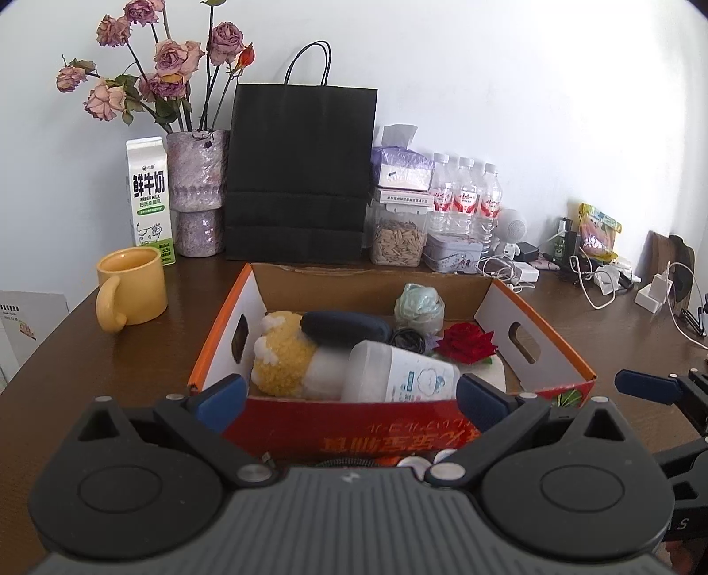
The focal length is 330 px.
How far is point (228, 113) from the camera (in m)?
0.554
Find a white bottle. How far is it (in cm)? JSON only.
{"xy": [490, 198], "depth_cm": 67.3}
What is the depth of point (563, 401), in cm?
23.1
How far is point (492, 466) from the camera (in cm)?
6.3
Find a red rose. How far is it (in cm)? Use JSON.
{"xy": [465, 344], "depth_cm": 30.2}
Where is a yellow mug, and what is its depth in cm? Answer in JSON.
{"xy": [131, 276], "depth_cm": 33.8}
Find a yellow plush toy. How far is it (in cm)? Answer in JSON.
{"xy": [283, 352], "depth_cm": 26.2}
